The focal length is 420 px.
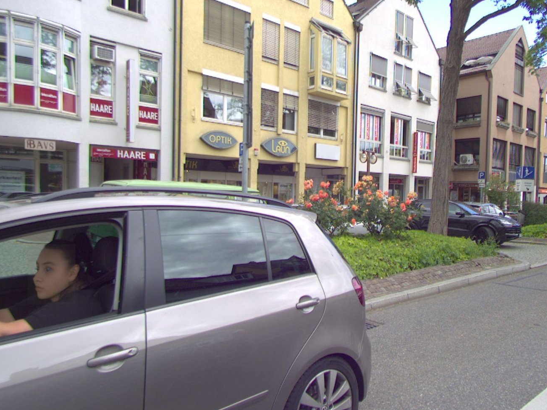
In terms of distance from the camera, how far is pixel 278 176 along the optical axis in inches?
983

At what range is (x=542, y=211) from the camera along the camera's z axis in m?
23.2

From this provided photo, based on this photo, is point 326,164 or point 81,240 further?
point 326,164

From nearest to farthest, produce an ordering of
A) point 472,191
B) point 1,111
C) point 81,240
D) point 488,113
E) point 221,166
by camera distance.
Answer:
point 81,240
point 1,111
point 221,166
point 488,113
point 472,191

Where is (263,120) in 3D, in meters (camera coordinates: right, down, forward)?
(-0.46, -4.17, 21.59)

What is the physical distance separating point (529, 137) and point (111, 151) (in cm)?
3517

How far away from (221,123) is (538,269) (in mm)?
14269

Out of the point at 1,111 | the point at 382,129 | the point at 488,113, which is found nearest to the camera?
the point at 1,111

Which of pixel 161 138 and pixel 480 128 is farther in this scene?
pixel 480 128

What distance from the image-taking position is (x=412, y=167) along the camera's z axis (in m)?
29.3

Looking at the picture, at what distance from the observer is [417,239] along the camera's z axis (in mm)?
9222

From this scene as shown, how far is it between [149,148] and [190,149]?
1730 millimetres

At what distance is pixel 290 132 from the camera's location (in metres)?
22.3

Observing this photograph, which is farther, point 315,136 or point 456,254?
point 315,136

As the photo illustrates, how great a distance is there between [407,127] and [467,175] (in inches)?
311

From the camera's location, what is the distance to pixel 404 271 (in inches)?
298

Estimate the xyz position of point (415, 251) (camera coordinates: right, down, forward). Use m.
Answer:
(2.90, 0.92, 8.37)

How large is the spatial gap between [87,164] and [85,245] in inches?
603

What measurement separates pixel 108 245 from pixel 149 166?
1878cm

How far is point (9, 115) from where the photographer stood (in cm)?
1417

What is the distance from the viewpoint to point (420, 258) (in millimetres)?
8313

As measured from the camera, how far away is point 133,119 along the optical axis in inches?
659

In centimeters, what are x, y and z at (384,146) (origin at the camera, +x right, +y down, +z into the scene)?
(736, -374, 2730)
